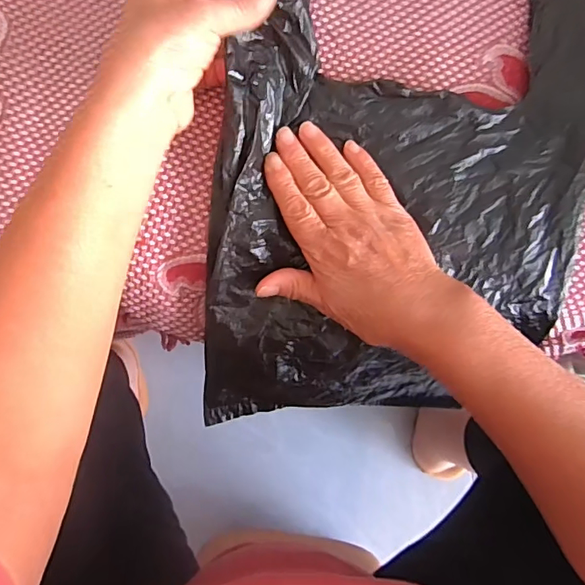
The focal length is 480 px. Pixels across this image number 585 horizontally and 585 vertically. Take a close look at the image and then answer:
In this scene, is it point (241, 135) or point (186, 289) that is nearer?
point (241, 135)

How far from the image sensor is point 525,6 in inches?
14.04

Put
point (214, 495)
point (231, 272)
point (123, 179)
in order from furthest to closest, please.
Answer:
point (214, 495) > point (231, 272) > point (123, 179)

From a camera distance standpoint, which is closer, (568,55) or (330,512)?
(568,55)

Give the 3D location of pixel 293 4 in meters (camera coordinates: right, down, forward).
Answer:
(0.000, -0.187, 0.288)

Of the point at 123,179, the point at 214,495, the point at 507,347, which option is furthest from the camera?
the point at 214,495

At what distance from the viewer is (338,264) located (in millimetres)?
321

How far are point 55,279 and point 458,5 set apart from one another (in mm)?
342

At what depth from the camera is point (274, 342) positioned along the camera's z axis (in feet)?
1.201

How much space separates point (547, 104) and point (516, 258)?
114mm

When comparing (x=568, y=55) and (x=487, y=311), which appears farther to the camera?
(x=568, y=55)

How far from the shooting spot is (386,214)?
33.6 cm

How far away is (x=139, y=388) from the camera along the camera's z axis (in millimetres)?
736

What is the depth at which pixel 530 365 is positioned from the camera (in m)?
0.303

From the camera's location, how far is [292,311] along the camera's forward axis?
36.1 centimetres

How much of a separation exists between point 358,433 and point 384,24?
62.4cm

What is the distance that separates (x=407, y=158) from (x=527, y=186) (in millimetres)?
87

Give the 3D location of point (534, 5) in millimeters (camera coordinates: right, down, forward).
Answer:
(190, -226, 359)

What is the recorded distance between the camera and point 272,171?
0.329 m

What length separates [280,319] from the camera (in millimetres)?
361

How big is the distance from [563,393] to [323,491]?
548mm

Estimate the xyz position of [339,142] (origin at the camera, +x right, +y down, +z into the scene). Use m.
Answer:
(0.034, -0.111, 0.339)

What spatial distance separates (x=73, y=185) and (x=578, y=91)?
0.345 meters
